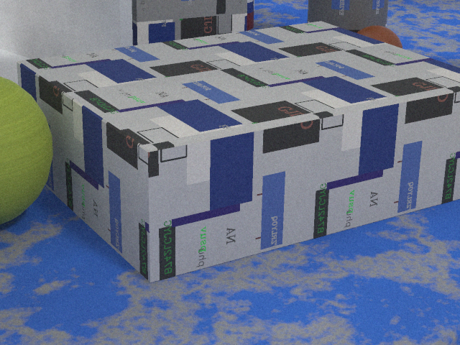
depth separation the box near (245, 140) to the surface at (435, 4):
53 cm.
depth separation the surface at (415, 112) to the surface at (165, 39):
19 cm.
depth separation the surface at (339, 288) to the surface at (367, 88):
6 cm.
the surface at (306, 170) z-depth:
42 cm.
the surface at (433, 259) distance from lens:
42 cm.
